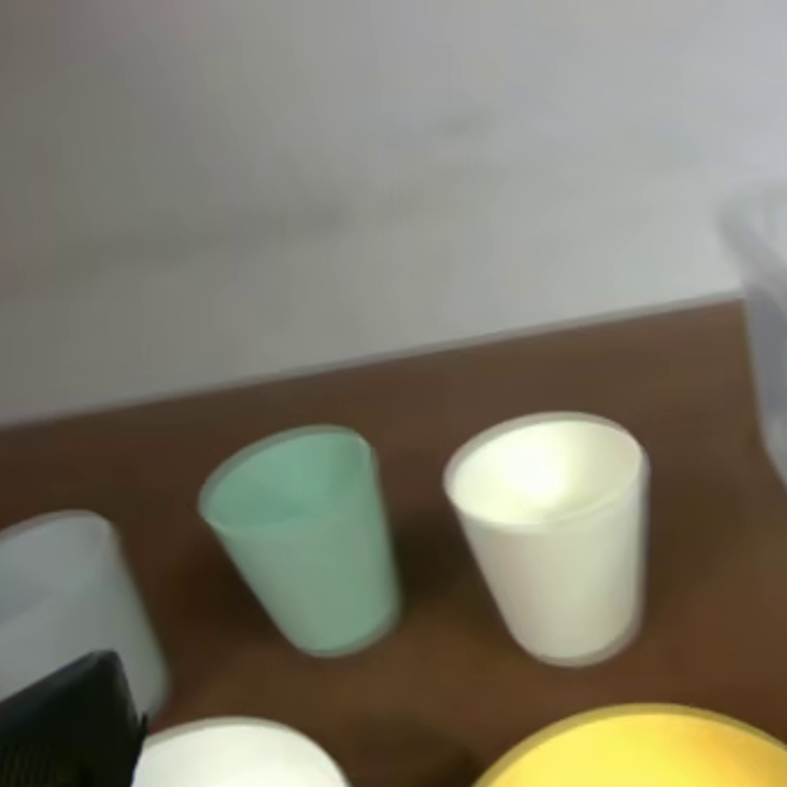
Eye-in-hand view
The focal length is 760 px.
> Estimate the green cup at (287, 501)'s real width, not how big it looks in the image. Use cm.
6.5
